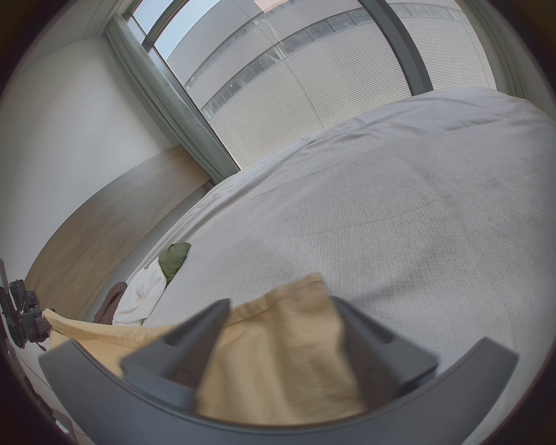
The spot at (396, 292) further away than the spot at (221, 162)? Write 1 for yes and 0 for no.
0

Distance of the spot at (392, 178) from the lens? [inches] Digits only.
5.1

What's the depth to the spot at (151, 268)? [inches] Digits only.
9.5

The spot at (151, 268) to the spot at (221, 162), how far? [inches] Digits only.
38.8

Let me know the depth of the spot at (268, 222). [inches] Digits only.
7.9

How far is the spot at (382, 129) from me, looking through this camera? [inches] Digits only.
9.9

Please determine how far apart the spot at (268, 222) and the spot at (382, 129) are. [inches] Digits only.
12.5

